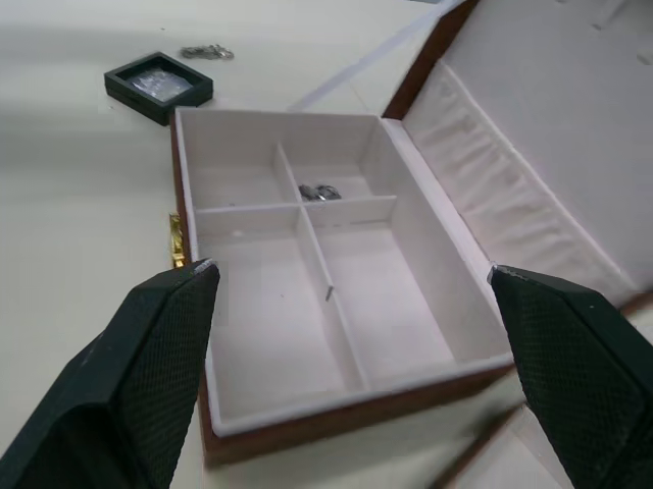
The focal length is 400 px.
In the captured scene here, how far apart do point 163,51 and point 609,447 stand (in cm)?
49.6

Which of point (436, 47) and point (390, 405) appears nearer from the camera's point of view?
point (390, 405)

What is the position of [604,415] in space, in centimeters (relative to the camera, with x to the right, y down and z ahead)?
(4.6, 2.8, 6.4)

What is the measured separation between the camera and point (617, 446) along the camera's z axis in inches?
2.44

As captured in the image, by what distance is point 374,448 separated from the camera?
0.226 meters

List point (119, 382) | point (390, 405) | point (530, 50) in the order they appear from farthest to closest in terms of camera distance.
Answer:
point (530, 50) → point (390, 405) → point (119, 382)

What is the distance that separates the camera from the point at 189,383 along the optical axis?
81 millimetres

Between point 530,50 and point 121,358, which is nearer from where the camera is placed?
point 121,358

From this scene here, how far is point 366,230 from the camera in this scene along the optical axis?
32.0 centimetres

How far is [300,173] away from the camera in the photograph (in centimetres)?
33.9

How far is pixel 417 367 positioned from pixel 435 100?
0.202 metres

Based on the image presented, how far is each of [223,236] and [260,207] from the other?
0.034 m

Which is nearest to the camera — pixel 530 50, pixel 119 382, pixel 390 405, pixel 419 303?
pixel 119 382

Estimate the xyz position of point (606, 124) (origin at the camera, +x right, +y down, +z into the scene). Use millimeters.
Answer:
(149, -64, 208)

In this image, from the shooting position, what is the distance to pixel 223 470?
20.3 centimetres

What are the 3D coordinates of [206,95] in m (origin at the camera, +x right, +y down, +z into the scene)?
(-0.115, -0.146, 0.385)

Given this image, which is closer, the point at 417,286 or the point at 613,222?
the point at 613,222

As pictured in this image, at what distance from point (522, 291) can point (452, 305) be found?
187mm

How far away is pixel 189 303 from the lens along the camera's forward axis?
82 mm

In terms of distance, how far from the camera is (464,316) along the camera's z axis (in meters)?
0.257

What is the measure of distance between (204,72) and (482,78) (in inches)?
11.41

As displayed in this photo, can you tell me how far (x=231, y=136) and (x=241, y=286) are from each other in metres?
0.119

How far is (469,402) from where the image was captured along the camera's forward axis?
10.10 inches
